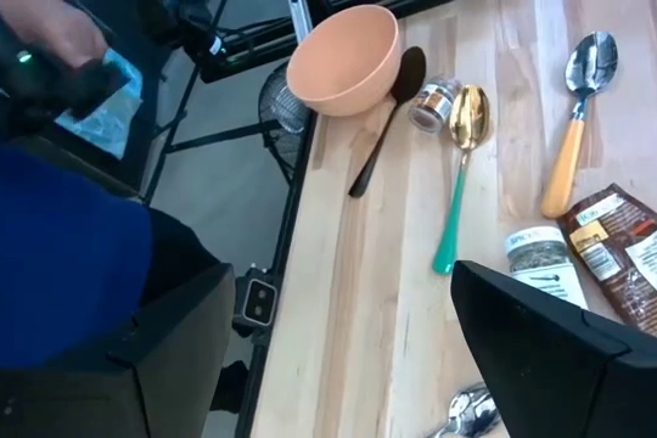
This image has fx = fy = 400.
What left-right shift would put the TCP in line with the black spoon? Use cm.
10.5 cm to the right.
What is the forward (approach-axis) distance from the jaw tips to the black spoon? Use cm.
Approximately 41.7 cm.
What is the forward (approach-axis) distance from the jaw tips to the spice jar at (428,111)? Use cm.
Approximately 33.6 cm.
Aligning with the spice jar at (428,111). Lateral correction? Vertical correction? Use cm.
11.0 cm to the right and 1.2 cm up.
The handle at (555,202): how far in front of the fingers, along the direction the hand points? Use cm.
Approximately 22.8 cm.
The brown food packet on the left side of the tool? Return a boolean.
False
The handle at (555,202) sideways from the fingers: how far? Use cm.
19.8 cm to the right.
vertical offset of the black spoon from the tool axis in the end effector's frame? Use cm.
4.0 cm up.
